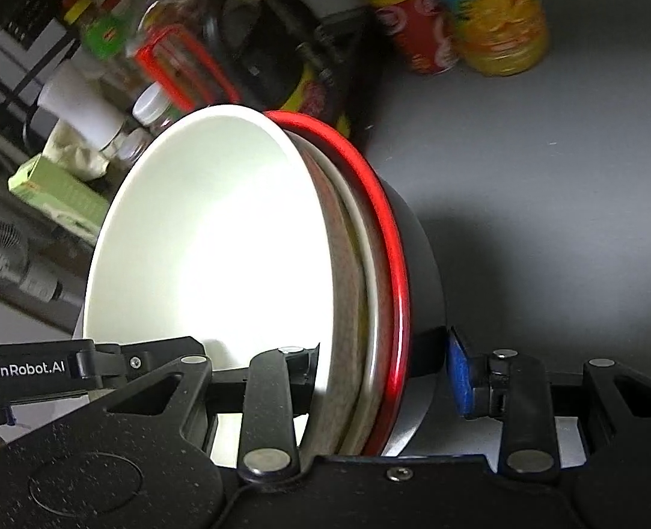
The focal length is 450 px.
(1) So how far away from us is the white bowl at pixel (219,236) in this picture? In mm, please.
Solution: About 207 millimeters.
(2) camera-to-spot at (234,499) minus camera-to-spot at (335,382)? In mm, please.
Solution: About -49 millimeters.
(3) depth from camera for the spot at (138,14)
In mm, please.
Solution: About 240 millimeters.
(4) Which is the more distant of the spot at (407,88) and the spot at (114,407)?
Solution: The spot at (407,88).
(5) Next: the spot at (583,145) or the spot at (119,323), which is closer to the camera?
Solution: The spot at (119,323).
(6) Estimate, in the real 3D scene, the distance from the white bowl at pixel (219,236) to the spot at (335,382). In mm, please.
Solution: About 124 millimeters.
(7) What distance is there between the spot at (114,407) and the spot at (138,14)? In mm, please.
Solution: About 262 millimeters.
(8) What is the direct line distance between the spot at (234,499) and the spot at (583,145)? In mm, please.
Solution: About 310 millimeters.
